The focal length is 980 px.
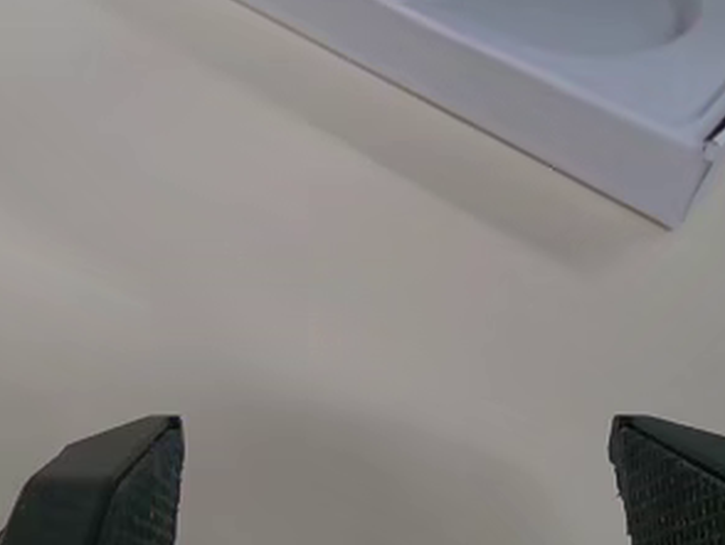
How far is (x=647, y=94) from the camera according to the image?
194 millimetres

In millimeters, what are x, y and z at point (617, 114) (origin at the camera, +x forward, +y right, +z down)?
(192, 48, -30)

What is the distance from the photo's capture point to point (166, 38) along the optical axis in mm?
225

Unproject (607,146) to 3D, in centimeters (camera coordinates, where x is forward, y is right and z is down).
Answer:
(19.6, 4.8, -2.4)

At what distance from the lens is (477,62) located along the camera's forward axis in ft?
0.664

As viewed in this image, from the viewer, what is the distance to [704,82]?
0.198 meters

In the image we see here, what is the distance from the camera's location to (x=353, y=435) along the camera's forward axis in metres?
0.155

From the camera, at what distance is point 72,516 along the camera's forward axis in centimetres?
7.0

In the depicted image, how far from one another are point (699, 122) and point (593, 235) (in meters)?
0.028

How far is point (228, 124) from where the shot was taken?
208mm

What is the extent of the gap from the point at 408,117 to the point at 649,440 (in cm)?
13.0

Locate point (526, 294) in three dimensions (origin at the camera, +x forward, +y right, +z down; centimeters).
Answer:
(18.5, 3.0, 0.5)

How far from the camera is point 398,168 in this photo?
0.203 metres

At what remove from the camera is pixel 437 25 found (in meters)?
0.204
